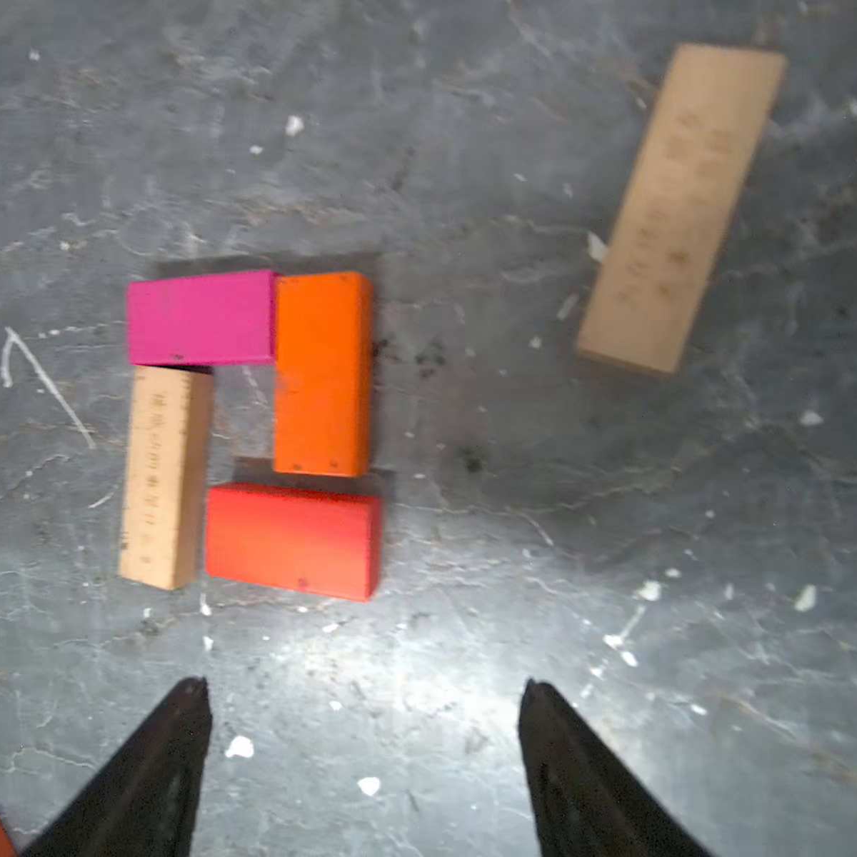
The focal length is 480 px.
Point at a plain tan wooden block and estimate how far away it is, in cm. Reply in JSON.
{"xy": [718, 93], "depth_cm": 12.0}
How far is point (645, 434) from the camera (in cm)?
14.0
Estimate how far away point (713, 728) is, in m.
0.137
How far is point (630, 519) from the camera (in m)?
0.142
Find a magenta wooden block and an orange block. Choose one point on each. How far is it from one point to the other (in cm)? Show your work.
Magenta wooden block: pixel (193, 319), depth ≈ 16.8 cm
Orange block: pixel (322, 397), depth ≈ 15.4 cm
Offset in the image plane ≈ 5.3 cm
Depth offset = 16.8 − 15.4 = 1.4 cm
Distance = √(offset in the image plane² + depth offset²) = √(5.3² + 1.4²) = 5.5 cm
